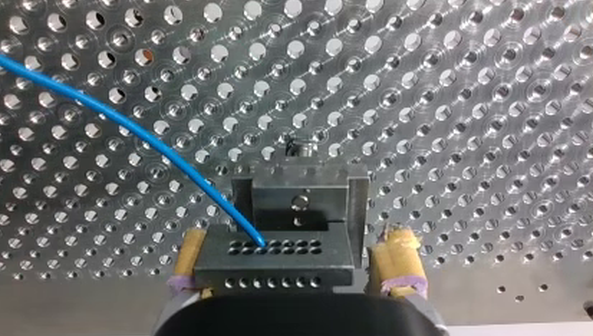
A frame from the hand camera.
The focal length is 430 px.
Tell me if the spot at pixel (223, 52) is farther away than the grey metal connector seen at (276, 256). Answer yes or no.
yes
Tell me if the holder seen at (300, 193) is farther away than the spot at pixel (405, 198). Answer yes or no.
no
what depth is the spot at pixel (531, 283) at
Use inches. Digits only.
12.1
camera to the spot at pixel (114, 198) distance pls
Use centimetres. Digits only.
27.4
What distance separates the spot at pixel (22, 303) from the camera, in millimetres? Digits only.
321
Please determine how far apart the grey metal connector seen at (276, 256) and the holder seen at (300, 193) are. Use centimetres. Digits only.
1.8
